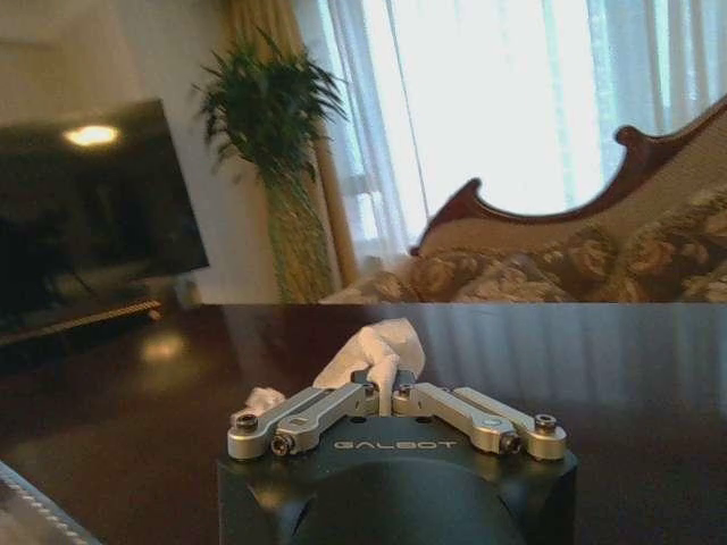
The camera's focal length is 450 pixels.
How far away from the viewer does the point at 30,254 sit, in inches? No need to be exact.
about 88 inches
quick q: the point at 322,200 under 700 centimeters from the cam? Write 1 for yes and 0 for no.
1
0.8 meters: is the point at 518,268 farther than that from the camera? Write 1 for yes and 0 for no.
1
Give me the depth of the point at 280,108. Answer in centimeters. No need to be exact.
about 203 centimeters
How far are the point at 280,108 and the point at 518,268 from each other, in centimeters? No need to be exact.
about 129 centimeters
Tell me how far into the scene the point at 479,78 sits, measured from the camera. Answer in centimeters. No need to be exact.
about 222 centimeters
